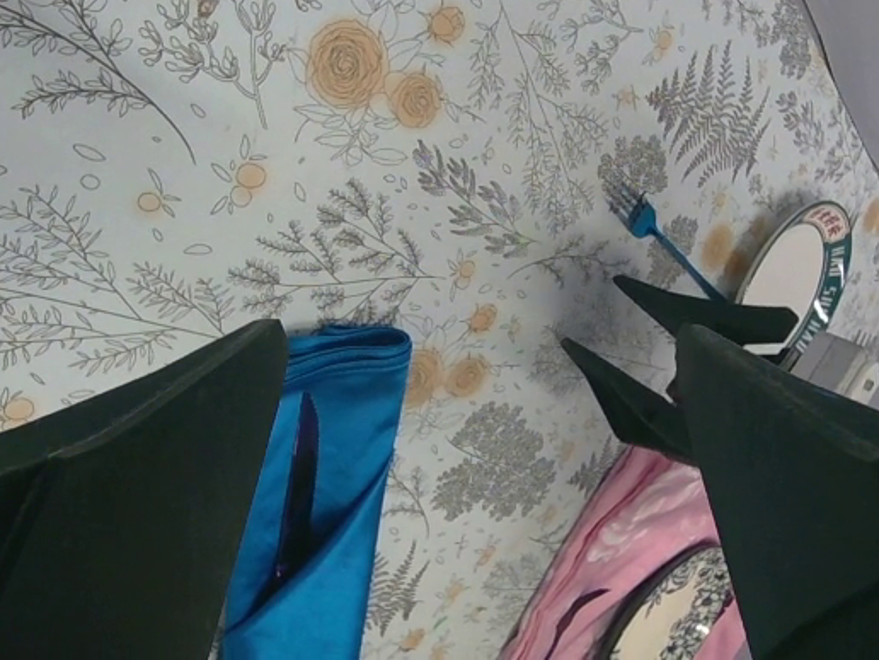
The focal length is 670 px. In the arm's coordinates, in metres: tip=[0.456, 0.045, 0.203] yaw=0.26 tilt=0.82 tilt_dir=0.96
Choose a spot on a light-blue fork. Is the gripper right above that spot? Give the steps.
Light-blue fork: pixel (631, 207)
Going straight down, the gripper lands at: (209, 173)
Gap right in the image ≈ 0.272 m
Gap up in the image ≈ -0.067 m
Image right, in the arm's axes = (cos(yaw), sin(yaw)) = (cos(0.26), sin(0.26)) = (0.966, 0.257)
Image up, in the arm's axes = (-sin(yaw), cos(yaw)) = (-0.257, 0.966)
Move = gap right × image right + gap up × image up = 0.272 × (0.966, 0.257) + (-0.067) × (-0.257, 0.966) = (0.280, 0.005) m
Goal = tip + move = (0.456, 0.045) + (0.280, 0.005) = (0.736, 0.050) m
Distance to move = √(0.280² + 0.005²) = 0.280 m
Lined up (within 0.02 m)? 0.280 ≥ 0.02, so no
